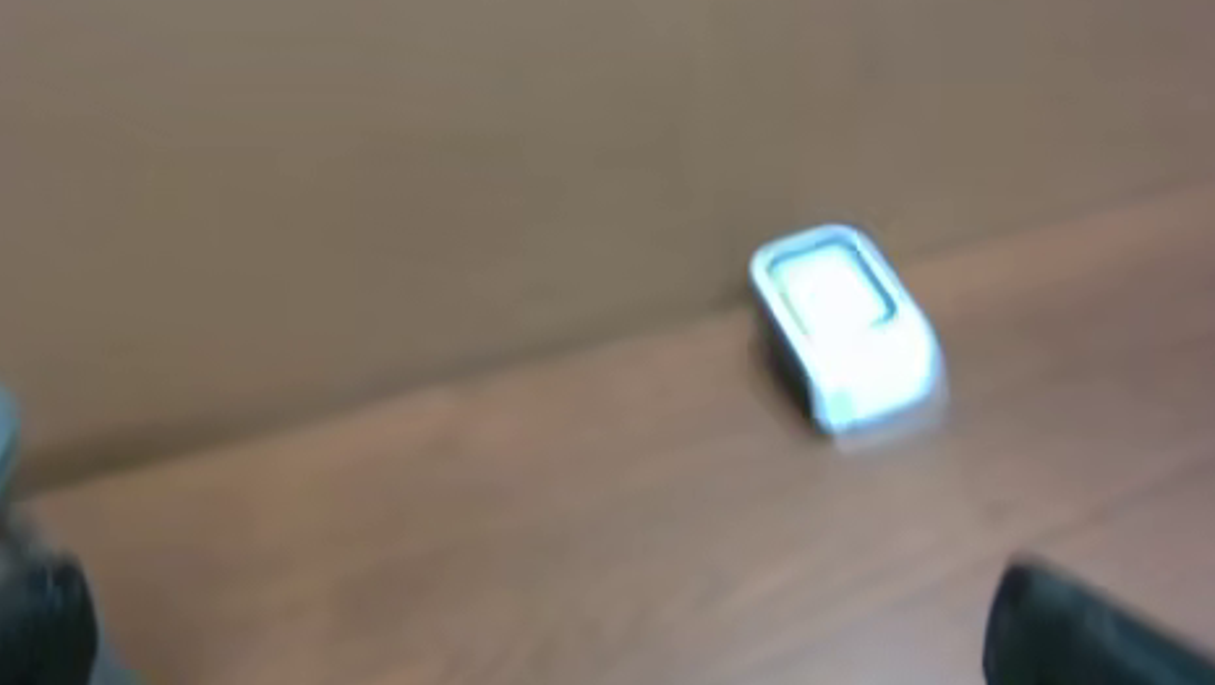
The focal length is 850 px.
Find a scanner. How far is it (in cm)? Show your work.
Location: (842, 325)
Opposite edges: (782, 355), (910, 295)
Apparent span = √((910 - 782)² + (355 - 295)²) = 141 px
Physical span ≈ 10.3 cm
Depth = focal length · physical span / apparent span = 850 · 10.3 / 141 = 62.1 cm
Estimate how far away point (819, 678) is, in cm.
48.6
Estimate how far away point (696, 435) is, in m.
0.66
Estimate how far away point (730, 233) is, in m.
0.69
